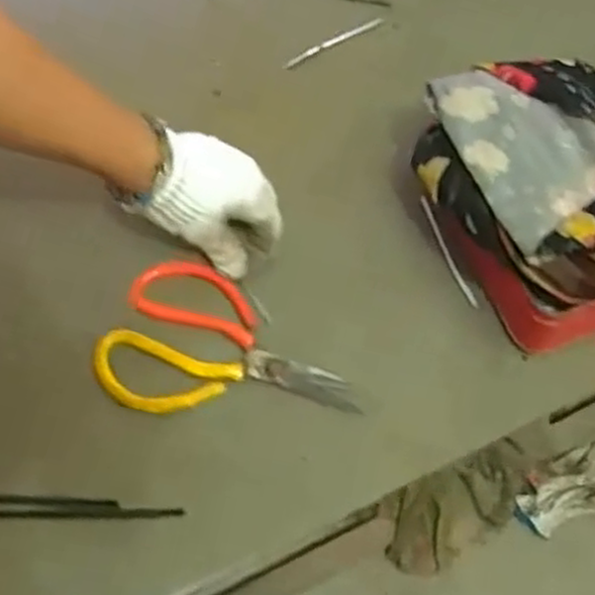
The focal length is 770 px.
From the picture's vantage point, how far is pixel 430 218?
2.030ft

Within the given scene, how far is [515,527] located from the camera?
1056 mm

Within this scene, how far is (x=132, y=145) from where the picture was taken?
473 millimetres

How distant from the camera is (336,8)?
28.59 inches

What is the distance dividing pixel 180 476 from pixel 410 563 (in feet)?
1.822

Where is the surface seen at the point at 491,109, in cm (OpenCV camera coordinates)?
(13.6, -13.2, 52.6)

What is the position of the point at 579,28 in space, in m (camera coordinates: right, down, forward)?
(0.265, -0.253, 0.693)

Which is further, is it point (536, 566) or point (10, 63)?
point (536, 566)

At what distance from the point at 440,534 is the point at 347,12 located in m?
0.646

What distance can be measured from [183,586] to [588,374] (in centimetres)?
30.9

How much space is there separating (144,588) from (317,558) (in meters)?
0.560

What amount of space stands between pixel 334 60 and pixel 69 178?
256mm

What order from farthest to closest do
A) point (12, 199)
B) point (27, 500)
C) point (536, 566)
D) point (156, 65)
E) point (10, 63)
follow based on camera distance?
point (536, 566) > point (156, 65) > point (12, 199) > point (27, 500) > point (10, 63)

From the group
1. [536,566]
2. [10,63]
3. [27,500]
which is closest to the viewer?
[10,63]

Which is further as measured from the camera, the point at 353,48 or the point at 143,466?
the point at 353,48

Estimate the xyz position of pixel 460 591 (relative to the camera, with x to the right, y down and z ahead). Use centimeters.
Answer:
(21.3, 37.9, 100.7)

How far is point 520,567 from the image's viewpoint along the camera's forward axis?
1.022 metres

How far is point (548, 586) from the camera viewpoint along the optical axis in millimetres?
999

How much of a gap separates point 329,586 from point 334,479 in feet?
1.815

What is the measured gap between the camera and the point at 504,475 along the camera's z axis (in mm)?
1014

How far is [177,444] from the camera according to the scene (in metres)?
0.553

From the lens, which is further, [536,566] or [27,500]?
[536,566]

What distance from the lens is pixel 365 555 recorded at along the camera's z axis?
39.96 inches
